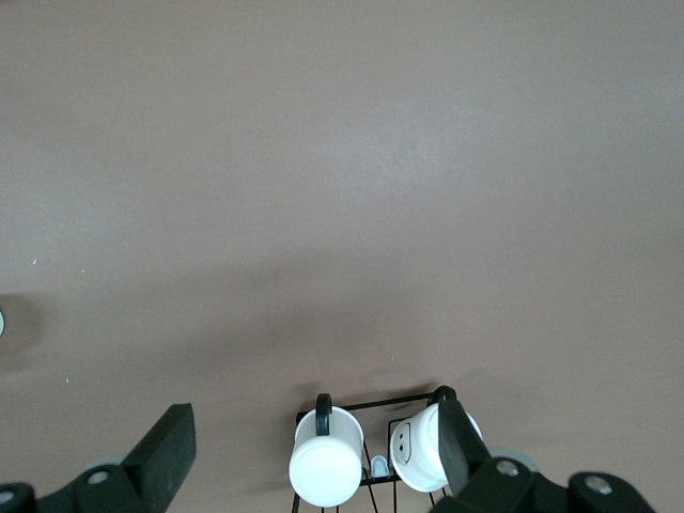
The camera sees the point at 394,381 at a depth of 62.8 centimetres.
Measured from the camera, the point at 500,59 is 56.0 centimetres away.
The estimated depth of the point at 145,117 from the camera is 57.2 centimetres.
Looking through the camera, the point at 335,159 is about 58.0 centimetres away.
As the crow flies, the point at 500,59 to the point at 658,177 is 28.3 centimetres.
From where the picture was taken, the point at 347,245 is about 59.8 centimetres away.
